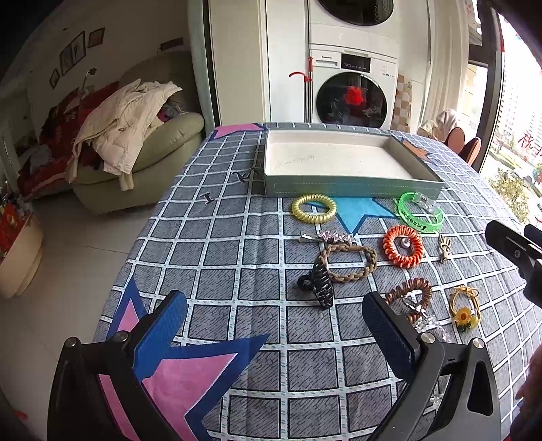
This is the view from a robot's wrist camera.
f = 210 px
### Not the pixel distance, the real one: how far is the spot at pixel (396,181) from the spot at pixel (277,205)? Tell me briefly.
Best guess: 174 mm.

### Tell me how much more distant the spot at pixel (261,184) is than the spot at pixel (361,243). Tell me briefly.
Roughly 88 mm.

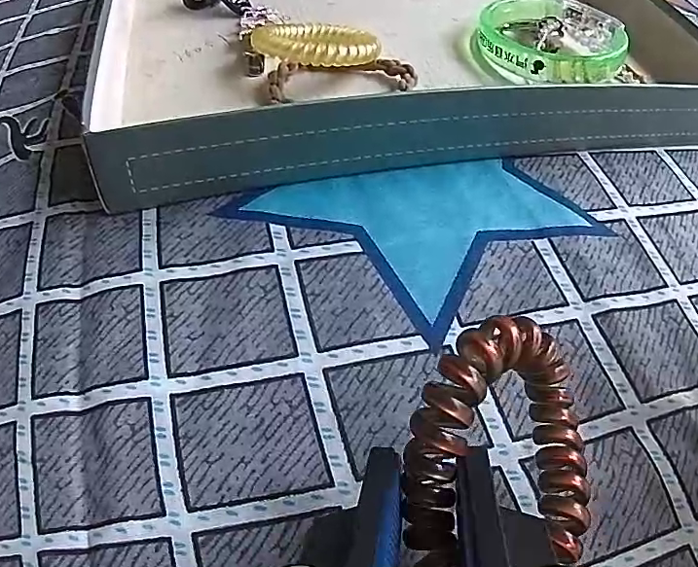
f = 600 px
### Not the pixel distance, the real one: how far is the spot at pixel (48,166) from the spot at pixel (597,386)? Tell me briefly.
Best guess: 216 mm.

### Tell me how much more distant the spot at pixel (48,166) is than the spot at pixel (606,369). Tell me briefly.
Roughly 47 mm.

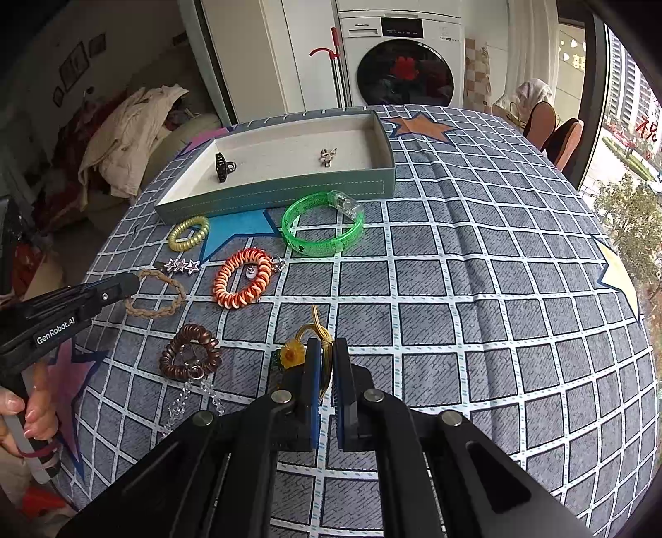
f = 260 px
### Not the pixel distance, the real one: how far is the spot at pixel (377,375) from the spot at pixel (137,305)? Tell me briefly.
Best guess: 243 mm.

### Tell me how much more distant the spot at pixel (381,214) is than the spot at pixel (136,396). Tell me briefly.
Roughly 76 mm.

